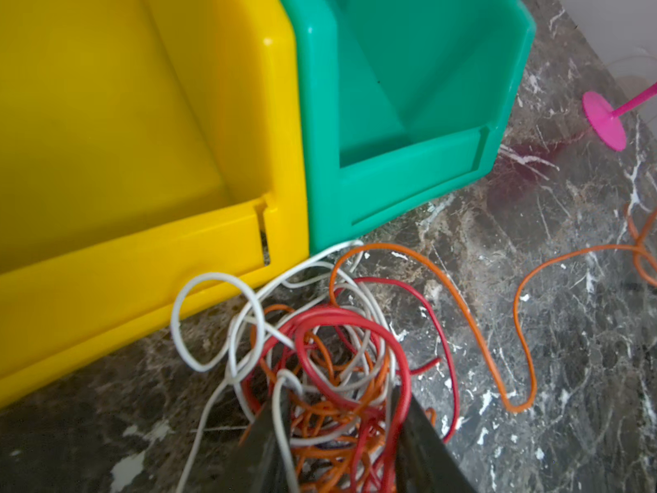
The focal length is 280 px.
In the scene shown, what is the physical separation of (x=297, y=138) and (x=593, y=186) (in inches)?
12.65

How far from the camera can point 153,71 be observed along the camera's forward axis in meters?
0.131

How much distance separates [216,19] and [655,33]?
60.5 centimetres

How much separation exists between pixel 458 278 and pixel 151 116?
0.176 meters

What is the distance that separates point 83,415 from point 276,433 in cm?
6.7

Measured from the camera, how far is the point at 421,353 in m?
0.140

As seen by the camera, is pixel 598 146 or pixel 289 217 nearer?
pixel 289 217

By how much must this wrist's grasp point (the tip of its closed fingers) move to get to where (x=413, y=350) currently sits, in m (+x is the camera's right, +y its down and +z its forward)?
(0.039, -0.001, 0.044)

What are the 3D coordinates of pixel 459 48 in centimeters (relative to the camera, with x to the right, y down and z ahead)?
(6.7, -9.5, 13.8)

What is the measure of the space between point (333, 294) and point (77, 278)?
0.084 m

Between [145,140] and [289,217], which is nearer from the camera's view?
[289,217]

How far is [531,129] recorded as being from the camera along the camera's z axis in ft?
0.803

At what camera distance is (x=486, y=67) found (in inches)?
5.15

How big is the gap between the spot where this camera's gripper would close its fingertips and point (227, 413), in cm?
4.4

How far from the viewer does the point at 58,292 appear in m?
0.065

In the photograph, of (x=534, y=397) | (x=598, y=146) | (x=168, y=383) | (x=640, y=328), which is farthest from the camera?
(x=598, y=146)

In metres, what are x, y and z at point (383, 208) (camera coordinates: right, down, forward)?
(0.023, -0.015, 0.112)

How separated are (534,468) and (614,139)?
35.4 cm

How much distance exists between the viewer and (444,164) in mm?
129

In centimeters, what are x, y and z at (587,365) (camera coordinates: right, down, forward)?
(17.8, 7.6, 18.2)

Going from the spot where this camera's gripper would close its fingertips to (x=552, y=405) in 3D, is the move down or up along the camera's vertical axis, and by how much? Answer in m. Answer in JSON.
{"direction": "down", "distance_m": 0.040}

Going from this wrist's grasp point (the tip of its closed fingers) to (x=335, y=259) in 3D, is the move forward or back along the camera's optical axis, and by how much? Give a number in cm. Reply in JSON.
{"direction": "forward", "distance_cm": 4.4}

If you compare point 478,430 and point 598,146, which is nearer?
point 478,430

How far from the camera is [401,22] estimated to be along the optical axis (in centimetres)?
15.8

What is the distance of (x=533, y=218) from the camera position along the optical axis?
20.7 centimetres

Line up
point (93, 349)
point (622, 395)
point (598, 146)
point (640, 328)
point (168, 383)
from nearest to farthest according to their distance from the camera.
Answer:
point (93, 349) < point (168, 383) < point (622, 395) < point (640, 328) < point (598, 146)

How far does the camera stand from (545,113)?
264mm
